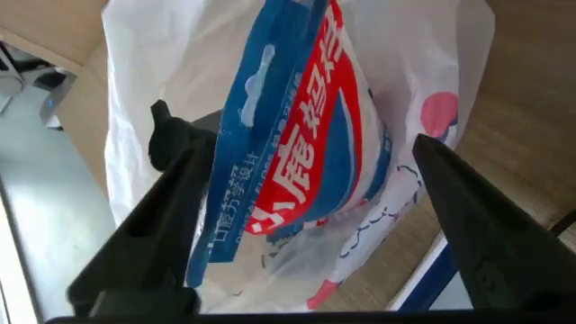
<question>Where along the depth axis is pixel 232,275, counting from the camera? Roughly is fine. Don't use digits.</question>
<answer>two hundred sixty-two millimetres</answer>
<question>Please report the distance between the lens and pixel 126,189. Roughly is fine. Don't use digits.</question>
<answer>one hundred ninety-seven millimetres</answer>
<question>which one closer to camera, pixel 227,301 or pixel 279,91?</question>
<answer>pixel 279,91</answer>
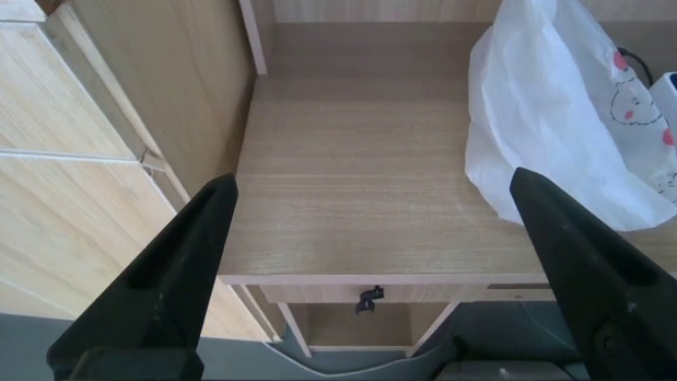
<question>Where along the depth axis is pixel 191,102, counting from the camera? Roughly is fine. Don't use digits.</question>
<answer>three hundred ninety-five millimetres</answer>
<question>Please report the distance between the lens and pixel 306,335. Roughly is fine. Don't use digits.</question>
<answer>eight hundred fifty-two millimetres</answer>
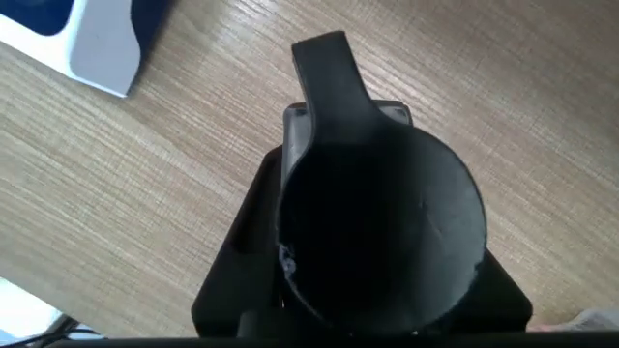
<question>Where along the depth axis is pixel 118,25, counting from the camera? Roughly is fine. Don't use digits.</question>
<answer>one hundred forty-four millimetres</answer>
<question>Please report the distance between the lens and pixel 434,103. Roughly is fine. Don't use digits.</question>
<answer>one hundred eighty-seven millimetres</answer>
